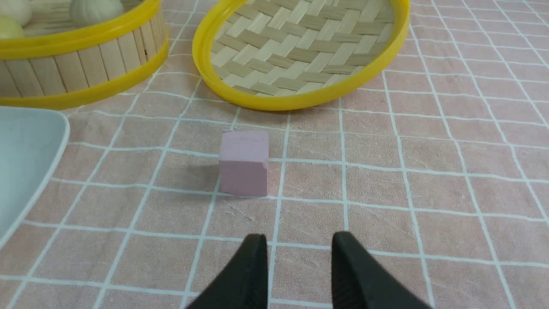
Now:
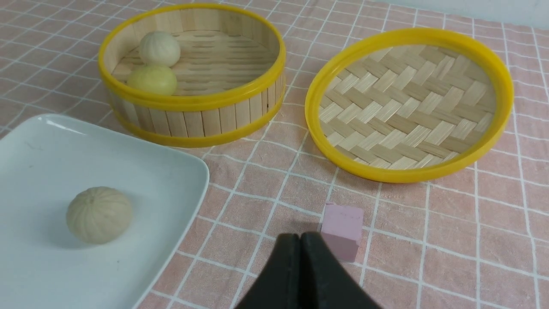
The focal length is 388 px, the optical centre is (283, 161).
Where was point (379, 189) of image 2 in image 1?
[288, 121]
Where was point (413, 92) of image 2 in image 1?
[310, 23]
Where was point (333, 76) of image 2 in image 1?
[223, 20]
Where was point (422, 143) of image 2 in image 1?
[326, 67]
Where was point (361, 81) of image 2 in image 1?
[254, 22]
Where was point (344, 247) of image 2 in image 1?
[252, 179]
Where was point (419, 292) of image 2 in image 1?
[345, 211]
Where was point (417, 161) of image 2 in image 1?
[323, 83]
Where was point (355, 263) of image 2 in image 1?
[268, 197]
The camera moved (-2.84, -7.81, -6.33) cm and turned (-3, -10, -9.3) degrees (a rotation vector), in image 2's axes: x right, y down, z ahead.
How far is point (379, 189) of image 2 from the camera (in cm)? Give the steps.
In image 1: (288, 121)
Lens distortion: small
Without the rotation = (288, 121) rotated by (3, 10, 9.3) degrees = (365, 106)
Parallax in y = 106 - 189 = -83 px
Pixels from centre = 106 - 161 = -55 px
Depth = (focal length * move down - pixels from centre * move ahead) / parallax = (388 * (-7.81) - (-55) * (-6.33)) / (-83) = (-3030.28 - 348.15) / (-83) = -3378.43 / (-83) = 40.7 cm
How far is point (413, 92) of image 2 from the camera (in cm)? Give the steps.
In image 1: (310, 23)
Lens distortion: small
Without the rotation = (310, 23) rotated by (3, 10, 9.3) degrees = (406, 7)
Parallax in y = 7 - 92 = -85 px
Pixels from centre = 7 - 161 = -154 px
Depth = (focal length * move down - pixels from centre * move ahead) / parallax = (388 * (-7.81) - (-154) * (-6.33)) / (-85) = (-3030.28 - 974.82) / (-85) = -4005.1 / (-85) = 47.1 cm
